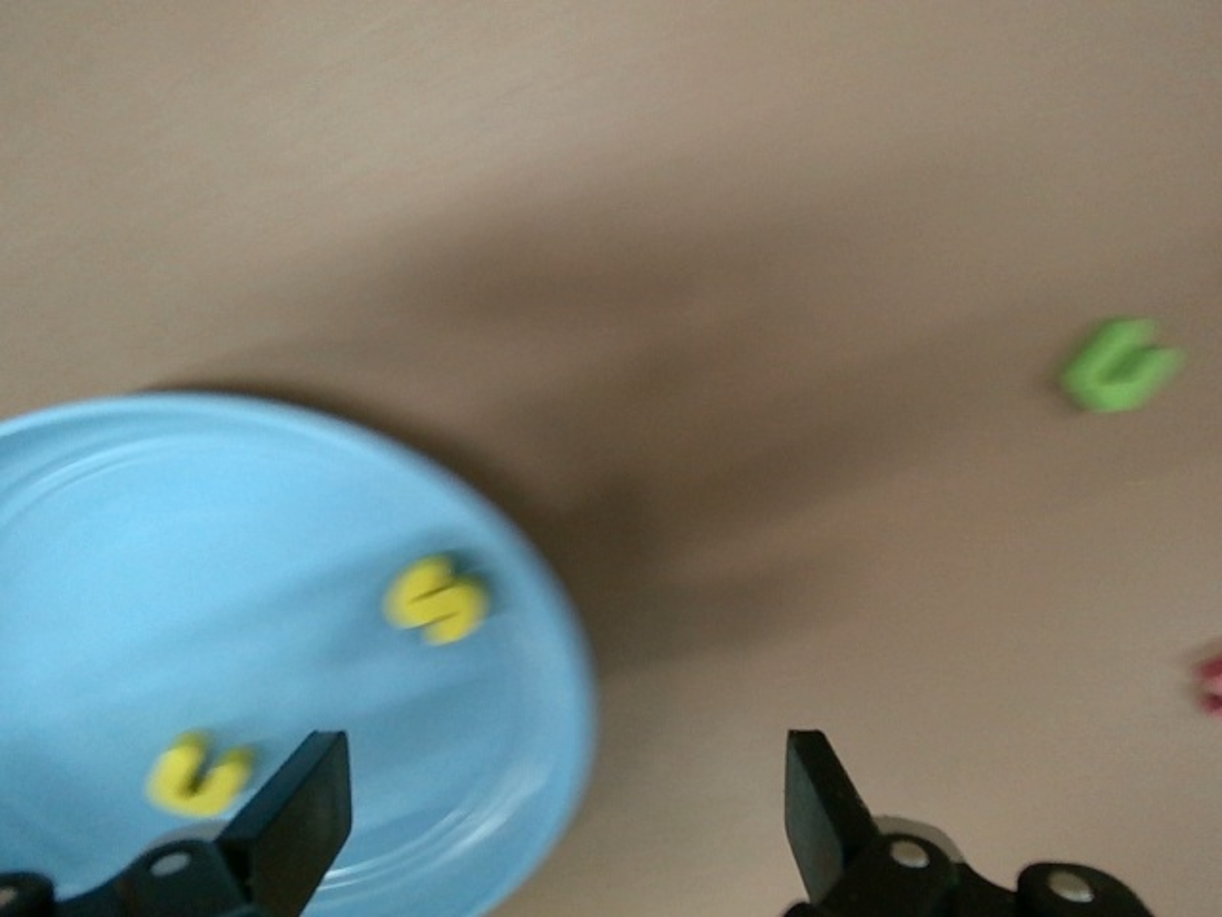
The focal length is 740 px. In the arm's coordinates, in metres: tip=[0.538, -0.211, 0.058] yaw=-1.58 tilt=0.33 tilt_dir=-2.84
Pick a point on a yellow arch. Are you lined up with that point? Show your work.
Yellow arch: at (197, 770)
Spot straight below the gripper: (562, 635)
Gap right in the image ≈ -0.113 m
Gap up in the image ≈ -0.047 m
Image right, in the arm's axes = (cos(yaw), sin(yaw)) = (cos(-1.58), sin(-1.58)) = (-0.009, -1.000)
Image up, in the arm's axes = (-sin(yaw), cos(yaw)) = (1.000, -0.009)
Move = gap right × image right + gap up × image up = -0.113 × (-0.009, -1.000) + (-0.047) × (1.000, -0.009) = (-0.046, 0.113) m
New position = tip + move = (0.538, -0.211) + (-0.046, 0.113) = (0.492, -0.098) m
Distance to move = √((-0.046)² + 0.113²) = 0.122 m
Lined up (within 0.02 m)? 0.122 ≥ 0.02, so no
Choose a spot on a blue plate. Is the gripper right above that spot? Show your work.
Blue plate: at (113, 554)
Spot straight below the gripper: (562, 635)
Gap right in the image ≈ -0.119 m
Gap up in the image ≈ 0.025 m
Image right, in the arm's axes = (cos(yaw), sin(yaw)) = (cos(-1.58), sin(-1.58)) = (-0.009, -1.000)
Image up, in the arm's axes = (-sin(yaw), cos(yaw)) = (1.000, -0.009)
Move = gap right × image right + gap up × image up = -0.119 × (-0.009, -1.000) + 0.025 × (1.000, -0.009) = (0.026, 0.119) m
New position = tip + move = (0.538, -0.211) + (0.026, 0.119) = (0.564, -0.092) m
Distance to move = √(0.026² + 0.119²) = 0.122 m
Lined up (within 0.02 m)? 0.122 ≥ 0.02, so no
